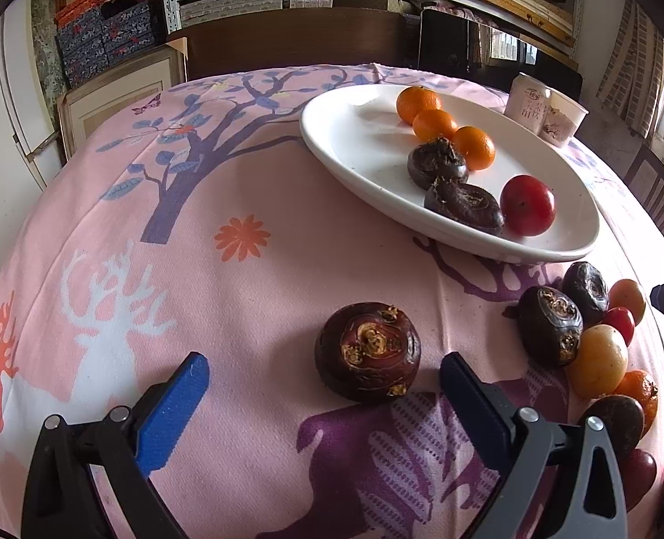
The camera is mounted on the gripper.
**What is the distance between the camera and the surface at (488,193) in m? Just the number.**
0.138

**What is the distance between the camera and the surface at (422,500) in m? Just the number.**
0.076

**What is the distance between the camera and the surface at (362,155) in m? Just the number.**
0.197

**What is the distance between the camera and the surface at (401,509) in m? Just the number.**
0.074

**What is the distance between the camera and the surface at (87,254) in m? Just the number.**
0.137

